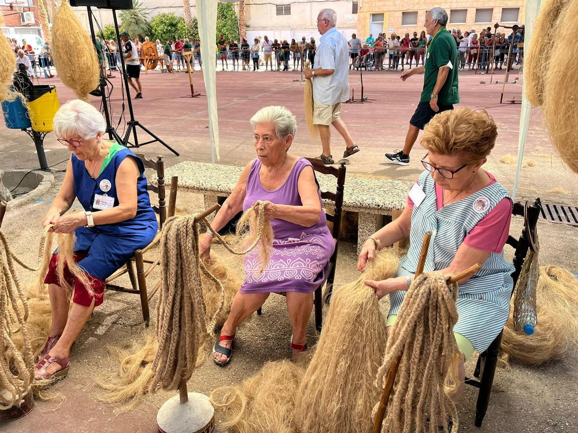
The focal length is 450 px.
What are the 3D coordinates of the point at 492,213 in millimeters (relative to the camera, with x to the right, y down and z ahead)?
(812, -11, 1799)

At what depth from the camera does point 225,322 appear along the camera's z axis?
2.77 metres

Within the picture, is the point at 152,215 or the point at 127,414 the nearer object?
the point at 127,414

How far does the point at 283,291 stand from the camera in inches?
92.6

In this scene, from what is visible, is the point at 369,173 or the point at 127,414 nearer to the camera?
the point at 127,414

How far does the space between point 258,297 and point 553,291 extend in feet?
6.09

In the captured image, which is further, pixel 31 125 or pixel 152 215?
pixel 31 125

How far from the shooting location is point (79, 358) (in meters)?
2.56

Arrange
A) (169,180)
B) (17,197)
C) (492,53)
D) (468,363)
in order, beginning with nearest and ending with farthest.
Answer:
(468,363) < (169,180) < (17,197) < (492,53)

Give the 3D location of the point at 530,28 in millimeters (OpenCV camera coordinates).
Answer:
(1620, -1264, 3027)

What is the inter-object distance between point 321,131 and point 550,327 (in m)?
3.86

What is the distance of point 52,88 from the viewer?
552cm

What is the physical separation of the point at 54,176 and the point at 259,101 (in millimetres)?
6955

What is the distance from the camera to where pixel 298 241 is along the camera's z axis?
2.51 m

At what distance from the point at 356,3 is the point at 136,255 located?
120ft

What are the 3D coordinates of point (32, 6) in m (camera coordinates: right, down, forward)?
(-21.45, -17.57, 37.75)

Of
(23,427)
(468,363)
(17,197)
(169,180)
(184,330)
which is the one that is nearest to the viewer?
(184,330)

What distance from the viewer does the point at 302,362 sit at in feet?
7.80

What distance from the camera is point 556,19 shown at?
166 cm

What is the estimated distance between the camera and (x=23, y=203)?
4793mm

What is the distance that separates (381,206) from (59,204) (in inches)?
82.8

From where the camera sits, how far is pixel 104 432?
2.09 metres

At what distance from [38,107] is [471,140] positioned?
5.35 metres
